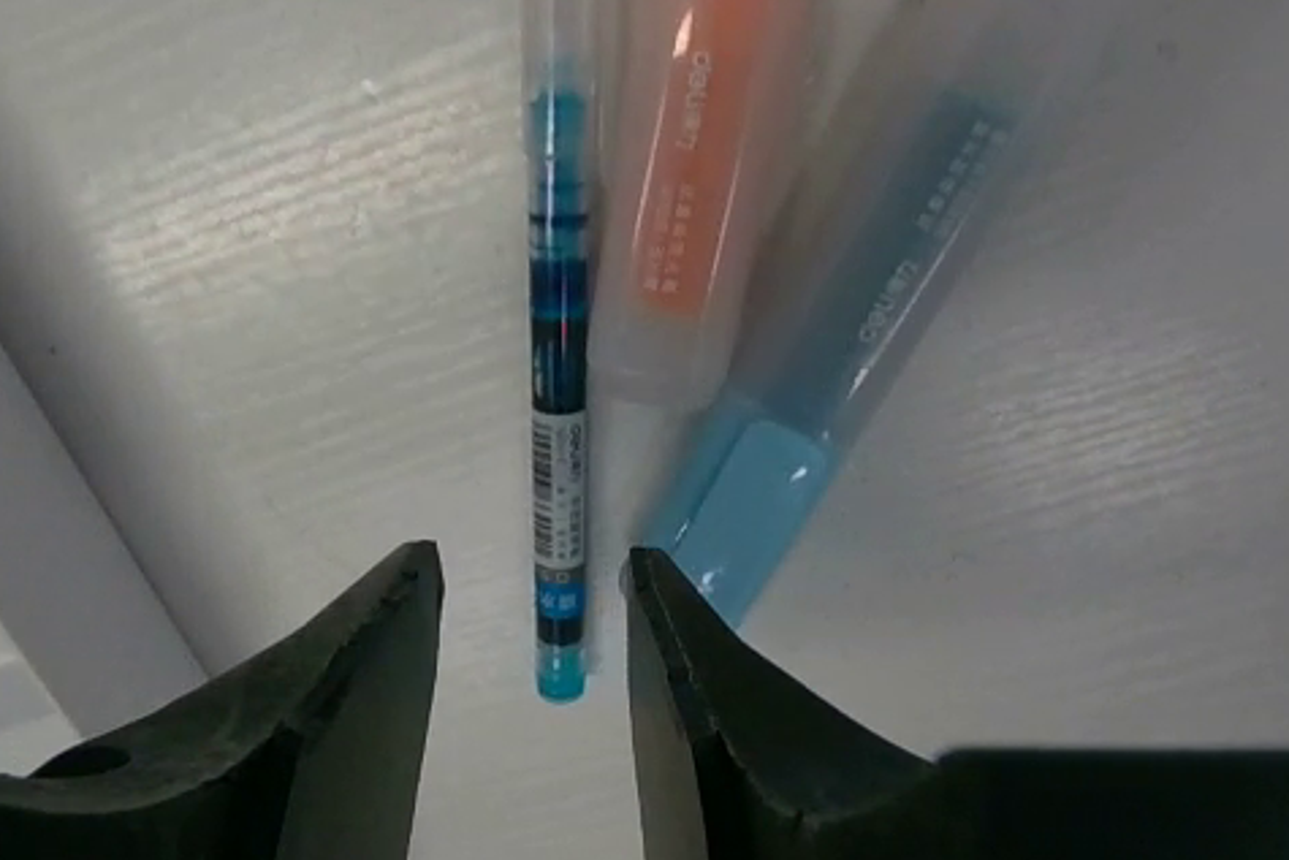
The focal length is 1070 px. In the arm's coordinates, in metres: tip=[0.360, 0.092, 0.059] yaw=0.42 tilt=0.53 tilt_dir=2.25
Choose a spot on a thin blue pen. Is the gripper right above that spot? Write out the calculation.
Thin blue pen: pixel (552, 416)
Spot straight below the gripper: (571, 466)
Offset right in the image: about -0.004 m
Offset up in the image: about 0.009 m
Image right, in the arm's axes = (cos(yaw), sin(yaw)) = (cos(0.42), sin(0.42)) = (0.913, 0.408)
Image up, in the arm's axes = (-sin(yaw), cos(yaw)) = (-0.408, 0.913)
Move = offset right * image right + offset up * image up = -0.004 * (0.913, 0.408) + 0.009 * (-0.408, 0.913) = (-0.007, 0.007) m
Target = tip + move = (0.360, 0.092) + (-0.007, 0.007) = (0.353, 0.099) m
Distance to move = sqrt((-0.007)^2 + 0.007^2) = 0.010 m
Lined up (within 0.02 m)? 0.010 < 0.02, so yes
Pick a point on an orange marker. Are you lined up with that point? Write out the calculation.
Orange marker: pixel (723, 90)
Spot straight below the gripper: (571, 466)
Offset right in the image: about 0.023 m
Offset up in the image: about 0.063 m
Image right, in the arm's axes = (cos(yaw), sin(yaw)) = (cos(0.42), sin(0.42)) = (0.913, 0.408)
Image up, in the arm's axes = (-sin(yaw), cos(yaw)) = (-0.408, 0.913)
Move = offset right * image right + offset up * image up = 0.023 * (0.913, 0.408) + 0.063 * (-0.408, 0.913) = (-0.005, 0.067) m
Target = tip + move = (0.360, 0.092) + (-0.005, 0.067) = (0.355, 0.159) m
Distance to move = sqrt((-0.005)^2 + 0.067^2) = 0.067 m
Lined up (within 0.02 m)? 0.067 >= 0.02, so no
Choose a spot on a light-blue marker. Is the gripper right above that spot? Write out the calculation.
Light-blue marker: pixel (869, 280)
Spot straight below the gripper: (571, 466)
Offset right in the image: about 0.047 m
Offset up in the image: about 0.035 m
Image right, in the arm's axes = (cos(yaw), sin(yaw)) = (cos(0.42), sin(0.42)) = (0.913, 0.408)
Image up, in the arm's axes = (-sin(yaw), cos(yaw)) = (-0.408, 0.913)
Move = offset right * image right + offset up * image up = 0.047 * (0.913, 0.408) + 0.035 * (-0.408, 0.913) = (0.029, 0.051) m
Target = tip + move = (0.360, 0.092) + (0.029, 0.051) = (0.389, 0.143) m
Distance to move = sqrt(0.029^2 + 0.051^2) = 0.059 m
Lined up (within 0.02 m)? 0.059 >= 0.02, so no
